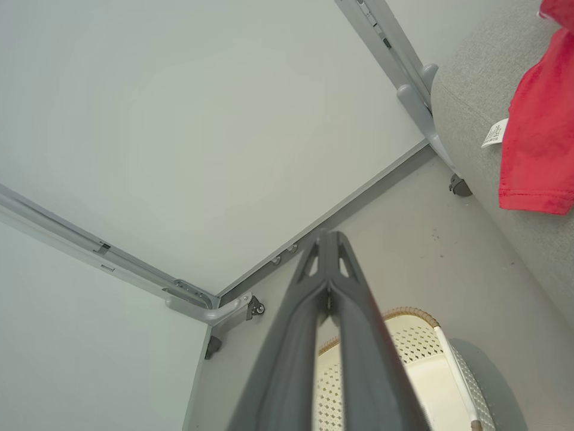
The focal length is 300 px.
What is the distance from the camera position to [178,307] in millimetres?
993

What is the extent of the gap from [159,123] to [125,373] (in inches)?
25.44

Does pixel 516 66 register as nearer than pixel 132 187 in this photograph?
Yes

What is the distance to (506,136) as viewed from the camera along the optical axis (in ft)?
0.80

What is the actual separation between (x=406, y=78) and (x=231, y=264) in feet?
2.58

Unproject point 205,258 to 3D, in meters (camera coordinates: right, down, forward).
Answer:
(-0.274, 0.149, 1.039)

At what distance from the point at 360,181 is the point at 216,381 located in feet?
2.57

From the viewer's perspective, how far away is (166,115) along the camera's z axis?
2.435 ft

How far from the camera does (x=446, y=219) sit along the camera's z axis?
642 mm

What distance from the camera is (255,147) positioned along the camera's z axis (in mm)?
784

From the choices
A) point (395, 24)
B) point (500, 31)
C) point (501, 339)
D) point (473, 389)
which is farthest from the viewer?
point (395, 24)

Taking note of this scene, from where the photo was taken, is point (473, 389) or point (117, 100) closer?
point (473, 389)

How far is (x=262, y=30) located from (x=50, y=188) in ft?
2.41

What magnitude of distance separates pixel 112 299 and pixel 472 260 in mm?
931

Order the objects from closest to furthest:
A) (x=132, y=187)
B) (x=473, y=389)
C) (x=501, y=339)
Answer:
(x=473, y=389), (x=501, y=339), (x=132, y=187)

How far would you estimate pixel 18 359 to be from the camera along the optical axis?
2.182 feet

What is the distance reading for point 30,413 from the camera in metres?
0.63

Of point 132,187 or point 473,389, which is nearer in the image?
point 473,389

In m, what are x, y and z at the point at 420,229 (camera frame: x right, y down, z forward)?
(0.325, 0.035, 0.687)

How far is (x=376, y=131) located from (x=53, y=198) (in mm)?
932

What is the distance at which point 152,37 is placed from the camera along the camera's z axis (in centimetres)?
64.1

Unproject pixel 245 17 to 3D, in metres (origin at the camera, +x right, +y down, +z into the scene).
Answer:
(-0.086, -0.411, 0.611)

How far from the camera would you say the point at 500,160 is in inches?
10.37
